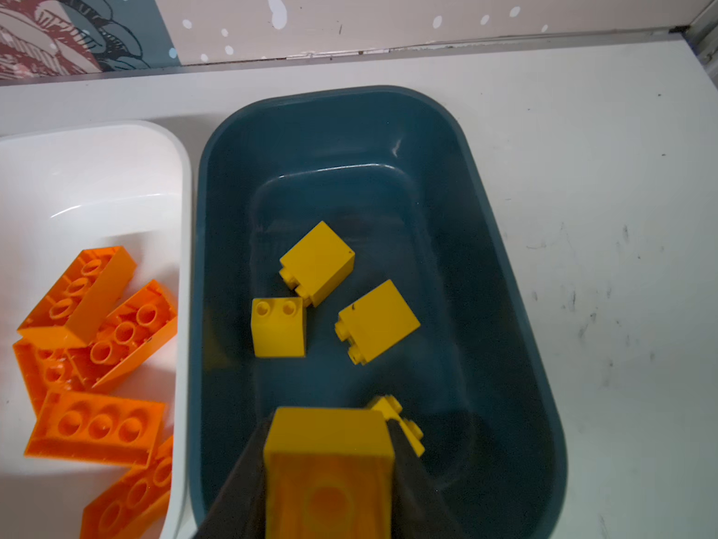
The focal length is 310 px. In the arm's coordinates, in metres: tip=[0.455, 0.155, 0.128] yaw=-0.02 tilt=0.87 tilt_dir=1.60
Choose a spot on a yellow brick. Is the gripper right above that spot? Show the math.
Yellow brick: at (328, 463)
Where the gripper would land: (325, 434)
Gap right in the image ≈ 0.001 m
Gap up in the image ≈ -0.004 m
Image right, in the arm's axes = (cos(yaw), sin(yaw)) = (cos(-0.02), sin(-0.02)) = (1.000, -0.020)
Image up, in the arm's axes = (-sin(yaw), cos(yaw)) = (0.020, 1.000)
Move = gap right × image right + gap up × image up = 0.001 × (1.000, -0.020) + (-0.004) × (0.020, 1.000) = (0.001, -0.004) m
Target = tip + move = (0.455, 0.155) + (0.001, -0.004) = (0.456, 0.151) m
Length of the move = √(0.001² + (-0.004)²) = 0.004 m
Lined up (within 0.02 m)? 0.004 < 0.02, so yes
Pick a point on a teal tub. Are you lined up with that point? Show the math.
Teal tub: at (480, 201)
Where the gripper would land: (325, 434)
Gap right in the image ≈ 0.085 m
Gap up in the image ≈ 0.105 m
Image right, in the arm's axes = (cos(yaw), sin(yaw)) = (cos(-0.02), sin(-0.02)) = (1.000, -0.020)
Image up, in the arm's axes = (-sin(yaw), cos(yaw)) = (0.020, 1.000)
Move = gap right × image right + gap up × image up = 0.085 × (1.000, -0.020) + 0.105 × (0.020, 1.000) = (0.087, 0.103) m
Target = tip + move = (0.455, 0.155) + (0.087, 0.103) = (0.542, 0.258) m
Length of the move = √(0.087² + 0.103²) = 0.135 m
Lined up (within 0.02 m)? 0.135 ≥ 0.02, so no
